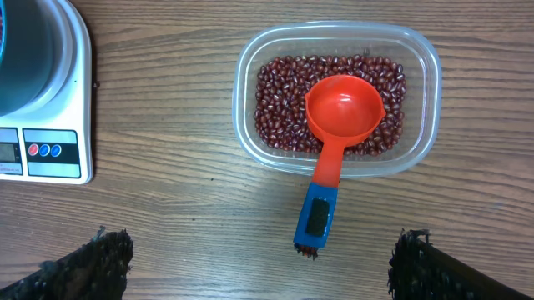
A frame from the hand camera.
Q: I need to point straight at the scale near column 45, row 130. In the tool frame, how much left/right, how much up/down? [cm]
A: left by 25 centimetres and down by 3 centimetres
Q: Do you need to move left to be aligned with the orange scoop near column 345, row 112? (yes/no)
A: no
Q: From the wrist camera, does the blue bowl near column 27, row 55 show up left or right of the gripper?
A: left
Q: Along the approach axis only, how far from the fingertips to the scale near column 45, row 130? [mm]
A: about 207 millimetres
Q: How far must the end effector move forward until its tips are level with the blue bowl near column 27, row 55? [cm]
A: about 17 centimetres
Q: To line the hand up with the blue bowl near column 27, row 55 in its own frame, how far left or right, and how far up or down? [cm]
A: left by 21 centimetres and up by 5 centimetres
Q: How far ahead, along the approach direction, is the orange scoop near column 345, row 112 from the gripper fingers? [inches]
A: about 7 inches
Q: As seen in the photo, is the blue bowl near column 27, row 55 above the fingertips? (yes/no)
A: yes
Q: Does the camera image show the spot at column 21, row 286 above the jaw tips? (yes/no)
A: no
